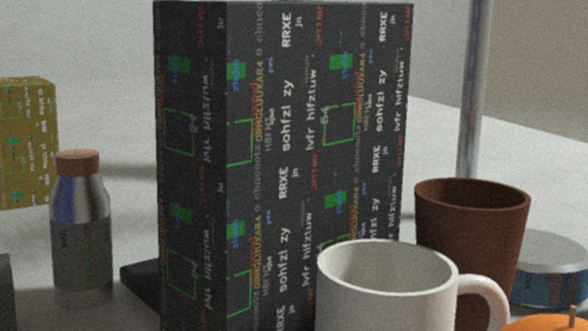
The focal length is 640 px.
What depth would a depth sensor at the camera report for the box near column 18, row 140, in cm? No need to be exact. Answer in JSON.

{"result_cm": 64}

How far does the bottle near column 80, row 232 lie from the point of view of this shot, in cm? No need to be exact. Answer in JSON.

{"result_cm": 44}

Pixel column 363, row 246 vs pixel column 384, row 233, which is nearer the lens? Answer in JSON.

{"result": "pixel column 363, row 246"}

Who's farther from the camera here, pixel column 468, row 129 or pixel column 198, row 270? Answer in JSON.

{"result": "pixel column 468, row 129"}

